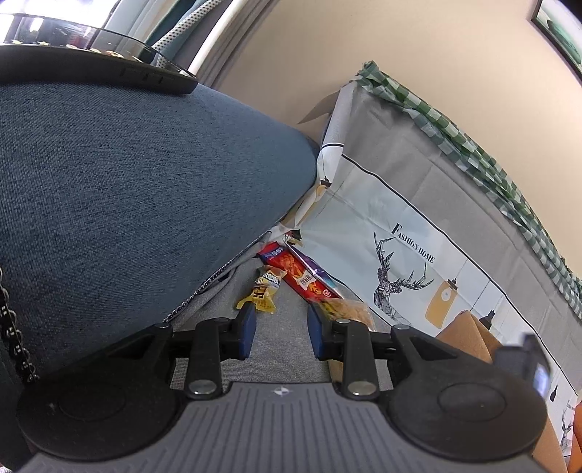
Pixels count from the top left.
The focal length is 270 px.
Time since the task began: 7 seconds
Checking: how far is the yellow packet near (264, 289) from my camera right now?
~0.300 m
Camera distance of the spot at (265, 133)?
~0.264 m
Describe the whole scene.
A black gripper reaches over a grey surface where several packets lie, including a red one and a yellowish one. A large blue padded armrest fills the left side, and pale printed fabric with a green checked edge stands at the back. A brown cardboard-like object is on the right.
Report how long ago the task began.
The task began 7 seconds ago.
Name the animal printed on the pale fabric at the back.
A stag with antlers
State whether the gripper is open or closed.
The gripper is open.
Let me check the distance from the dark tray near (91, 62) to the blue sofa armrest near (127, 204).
~0.058 m
